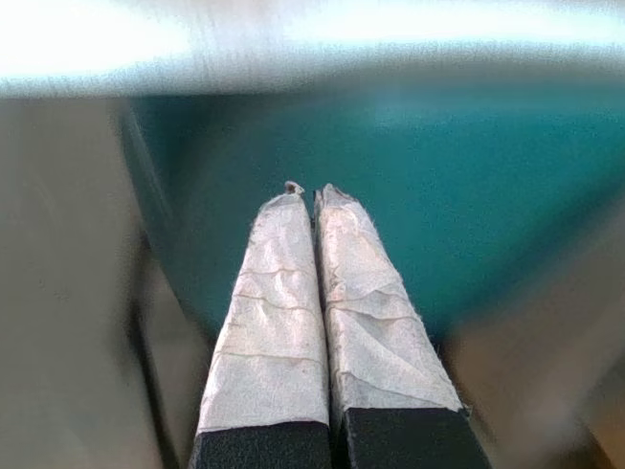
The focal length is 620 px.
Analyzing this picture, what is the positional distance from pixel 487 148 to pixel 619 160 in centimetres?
13.5

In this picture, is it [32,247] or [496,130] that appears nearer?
[496,130]

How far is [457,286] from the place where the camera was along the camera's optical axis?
1.782 feet

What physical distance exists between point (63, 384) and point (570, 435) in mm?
889

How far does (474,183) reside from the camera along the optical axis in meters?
0.42

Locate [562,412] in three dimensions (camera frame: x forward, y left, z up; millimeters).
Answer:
(1073, -414, -298)

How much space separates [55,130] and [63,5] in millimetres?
1280

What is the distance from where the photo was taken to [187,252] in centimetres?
49.0

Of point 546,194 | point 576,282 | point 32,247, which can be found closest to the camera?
point 546,194

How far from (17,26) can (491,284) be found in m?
0.43

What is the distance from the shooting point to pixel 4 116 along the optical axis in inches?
56.65

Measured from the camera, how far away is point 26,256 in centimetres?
117.7

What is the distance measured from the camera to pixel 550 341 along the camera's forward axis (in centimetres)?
92.9

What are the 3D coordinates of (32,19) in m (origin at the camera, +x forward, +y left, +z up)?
(0.276, 0.129, 0.099)

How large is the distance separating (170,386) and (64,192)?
1.721ft

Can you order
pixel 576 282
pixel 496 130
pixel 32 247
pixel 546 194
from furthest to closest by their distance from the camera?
pixel 32 247 → pixel 576 282 → pixel 546 194 → pixel 496 130

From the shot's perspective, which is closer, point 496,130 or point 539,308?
point 496,130

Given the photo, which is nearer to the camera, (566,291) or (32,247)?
(566,291)

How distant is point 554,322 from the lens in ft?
3.01

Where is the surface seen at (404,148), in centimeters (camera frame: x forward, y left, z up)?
(37.3, -5.3, 5.0)

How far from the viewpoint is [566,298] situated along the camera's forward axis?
897mm

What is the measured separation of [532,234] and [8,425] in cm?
84.5

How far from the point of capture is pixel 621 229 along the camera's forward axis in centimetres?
80.0
